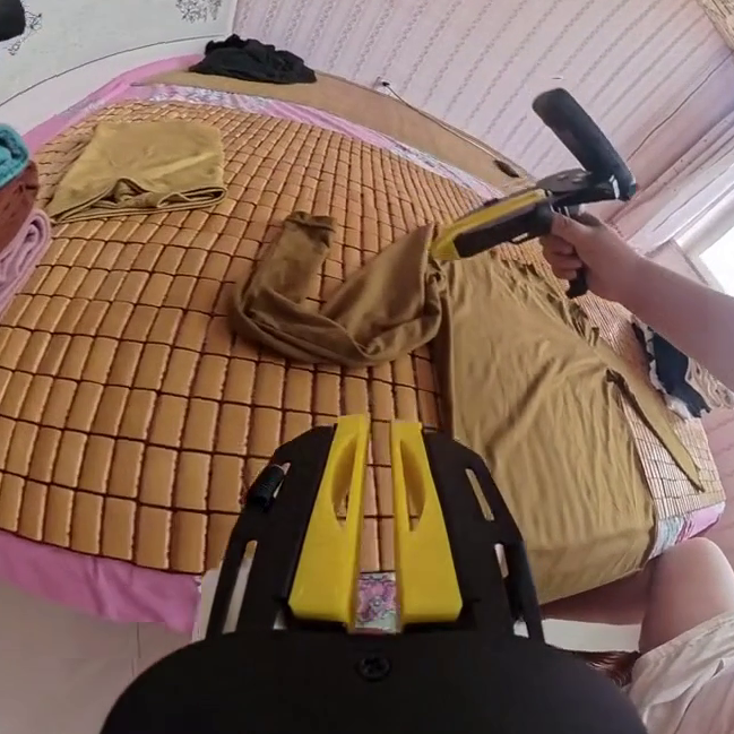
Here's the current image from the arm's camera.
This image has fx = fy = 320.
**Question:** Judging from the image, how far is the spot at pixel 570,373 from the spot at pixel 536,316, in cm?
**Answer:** Approximately 12.8cm

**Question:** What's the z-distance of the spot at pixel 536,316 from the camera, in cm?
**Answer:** Approximately 55.3cm

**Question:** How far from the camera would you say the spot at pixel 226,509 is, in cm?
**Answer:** Approximately 19.8cm

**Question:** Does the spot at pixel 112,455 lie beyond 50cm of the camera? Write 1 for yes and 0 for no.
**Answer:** 0

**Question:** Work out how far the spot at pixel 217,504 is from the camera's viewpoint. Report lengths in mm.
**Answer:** Approximately 198mm

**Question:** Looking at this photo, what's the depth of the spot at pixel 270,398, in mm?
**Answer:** Approximately 259mm

